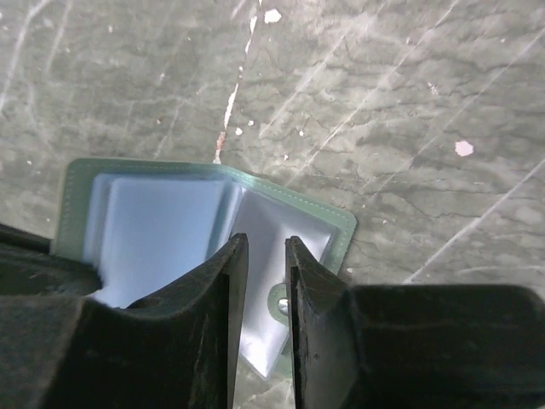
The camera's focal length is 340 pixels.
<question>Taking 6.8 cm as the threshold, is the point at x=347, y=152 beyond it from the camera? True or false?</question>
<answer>True.</answer>
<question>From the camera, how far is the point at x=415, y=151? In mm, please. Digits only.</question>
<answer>156</answer>
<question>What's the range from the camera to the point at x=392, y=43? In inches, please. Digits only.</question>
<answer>5.9</answer>
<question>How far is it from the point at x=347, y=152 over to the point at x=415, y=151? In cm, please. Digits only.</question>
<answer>3.2</answer>
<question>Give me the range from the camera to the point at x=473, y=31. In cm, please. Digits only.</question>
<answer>14.0</answer>
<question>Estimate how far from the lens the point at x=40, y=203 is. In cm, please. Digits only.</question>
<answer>25.0</answer>
